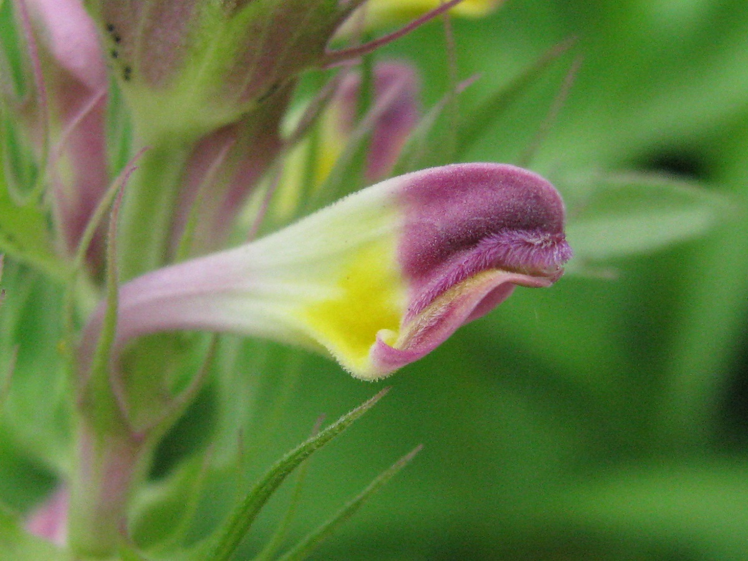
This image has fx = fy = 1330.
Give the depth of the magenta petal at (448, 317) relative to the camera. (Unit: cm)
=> 5.5
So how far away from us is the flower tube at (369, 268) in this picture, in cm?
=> 5.7
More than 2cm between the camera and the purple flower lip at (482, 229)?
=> Yes.
